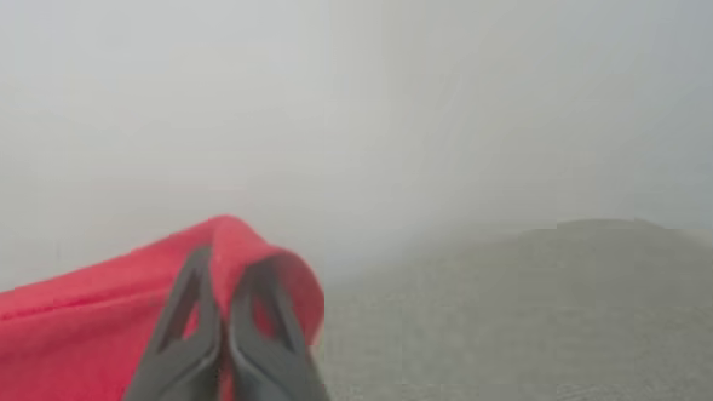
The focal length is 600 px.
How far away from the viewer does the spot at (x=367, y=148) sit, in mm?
579 millimeters
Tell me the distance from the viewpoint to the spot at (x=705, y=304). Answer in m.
0.416 meters
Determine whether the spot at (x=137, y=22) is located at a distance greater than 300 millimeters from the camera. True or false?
True
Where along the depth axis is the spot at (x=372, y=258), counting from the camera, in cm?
63.0 centimeters
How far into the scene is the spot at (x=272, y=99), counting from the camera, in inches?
21.3 inches
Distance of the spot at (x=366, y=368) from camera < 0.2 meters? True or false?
False
